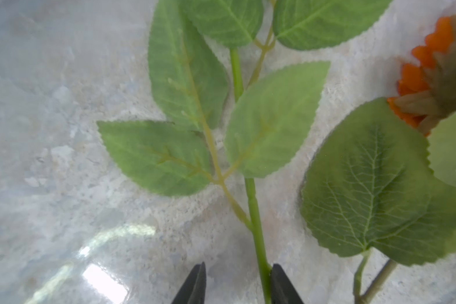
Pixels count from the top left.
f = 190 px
the broad leaf at pixel (376, 200) z distance from camera (millimeters)	104
estimated width of the broad leaf at pixel (376, 200) (millimeters)	67
camera range to the thin green stem at pixel (376, 286) (millimeters)	122
